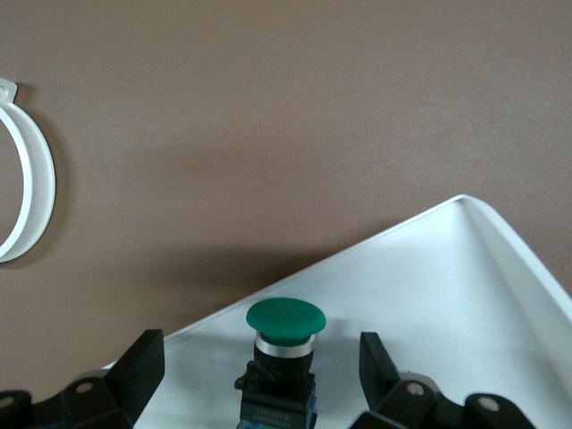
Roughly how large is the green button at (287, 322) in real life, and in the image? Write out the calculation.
True size ~ 3.8 cm
Opposite edges: (248, 322), (325, 322)
Size in the image = 325 - 248 = 77 px
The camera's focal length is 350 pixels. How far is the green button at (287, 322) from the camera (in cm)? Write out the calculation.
Depth = focal length * true size / size in the image = 350 * 3.8 / 77 = 17.3 cm
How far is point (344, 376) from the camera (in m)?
0.19
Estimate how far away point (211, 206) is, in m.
0.28
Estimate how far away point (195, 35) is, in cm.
27.6
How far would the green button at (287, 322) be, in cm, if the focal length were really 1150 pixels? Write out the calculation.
Depth = focal length * true size / size in the image = 1150 * 3.8 / 77 = 56.8 cm
